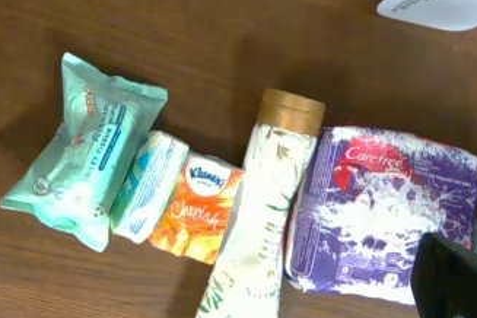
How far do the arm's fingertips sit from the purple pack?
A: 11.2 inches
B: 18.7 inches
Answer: A
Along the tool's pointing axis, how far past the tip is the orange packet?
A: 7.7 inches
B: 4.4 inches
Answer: A
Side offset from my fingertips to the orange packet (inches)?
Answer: 0.2 inches to the right
